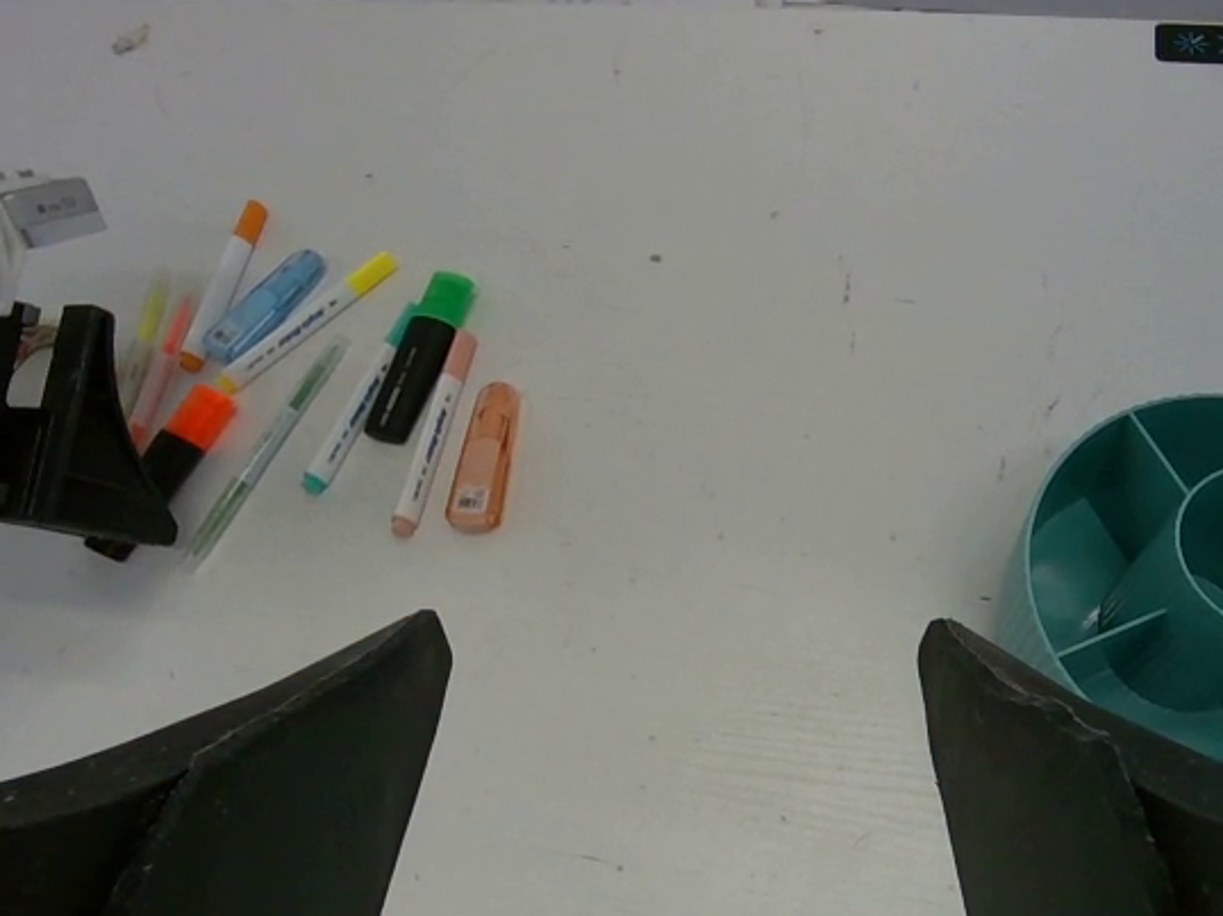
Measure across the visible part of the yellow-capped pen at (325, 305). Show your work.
Real size ≈ 12.5 cm
Edge pixels: (219, 387), (392, 255)
Apparent size = √((392 − 219)² + (387 − 255)²) = 218 px
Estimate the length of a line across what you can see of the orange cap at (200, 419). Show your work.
Real size ≈ 3.1 cm
Edge pixels: (186, 439), (219, 393)
Apparent size = √((219 − 186)² + (439 − 393)²) = 57 px
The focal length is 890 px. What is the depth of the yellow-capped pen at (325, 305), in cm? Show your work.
Depth = focal length × real size / apparent size = 890 × 12.5 / 218 = 51.0 cm
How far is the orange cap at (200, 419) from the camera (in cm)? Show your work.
Depth = focal length × real size / apparent size = 890 × 3.1 / 57 = 48.4 cm
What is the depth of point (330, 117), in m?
0.59
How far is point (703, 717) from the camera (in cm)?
40.3
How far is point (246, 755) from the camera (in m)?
0.09
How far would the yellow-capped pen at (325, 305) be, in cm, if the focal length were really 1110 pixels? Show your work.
Depth = focal length × real size / apparent size = 1110 × 12.5 / 218 = 63.6 cm
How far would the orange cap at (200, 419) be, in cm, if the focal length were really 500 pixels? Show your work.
Depth = focal length × real size / apparent size = 500 × 3.1 / 57 = 27.2 cm
